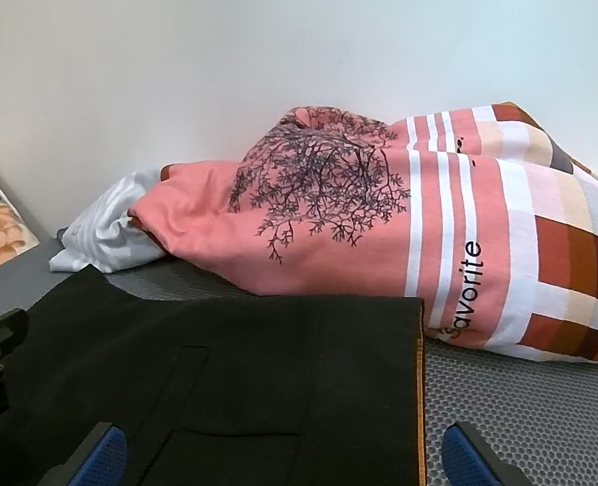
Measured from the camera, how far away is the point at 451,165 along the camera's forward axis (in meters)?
0.28

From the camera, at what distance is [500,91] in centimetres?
43.2

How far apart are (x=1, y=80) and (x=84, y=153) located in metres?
0.31

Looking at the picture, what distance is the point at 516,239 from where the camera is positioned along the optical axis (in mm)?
247

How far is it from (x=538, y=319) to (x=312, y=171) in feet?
0.69

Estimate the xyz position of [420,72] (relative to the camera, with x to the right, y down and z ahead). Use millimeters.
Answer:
(159, -234, 449)

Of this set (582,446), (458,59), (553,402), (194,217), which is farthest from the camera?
(458,59)

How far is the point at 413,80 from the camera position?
1.495 feet

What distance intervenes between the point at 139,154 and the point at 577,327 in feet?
2.09

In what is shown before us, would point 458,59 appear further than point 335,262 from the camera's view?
Yes

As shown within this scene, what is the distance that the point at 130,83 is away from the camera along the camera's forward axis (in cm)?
53.3

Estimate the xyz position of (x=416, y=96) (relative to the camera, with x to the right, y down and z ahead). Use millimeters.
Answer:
(155, -201, 463)

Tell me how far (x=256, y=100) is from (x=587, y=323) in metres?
0.48

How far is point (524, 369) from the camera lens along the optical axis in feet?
0.84

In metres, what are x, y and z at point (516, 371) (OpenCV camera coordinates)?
(0.177, 0.095, 0.253)

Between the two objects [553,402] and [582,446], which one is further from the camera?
[553,402]

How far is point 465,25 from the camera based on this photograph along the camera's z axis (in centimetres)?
40.7

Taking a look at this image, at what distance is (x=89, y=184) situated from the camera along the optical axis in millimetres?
631

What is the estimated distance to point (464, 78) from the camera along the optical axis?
0.44m

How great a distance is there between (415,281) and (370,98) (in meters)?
0.31

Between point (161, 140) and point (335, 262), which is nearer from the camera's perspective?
point (335, 262)

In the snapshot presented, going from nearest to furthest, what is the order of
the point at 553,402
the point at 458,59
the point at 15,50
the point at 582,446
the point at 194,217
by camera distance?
the point at 582,446 < the point at 553,402 < the point at 194,217 < the point at 458,59 < the point at 15,50
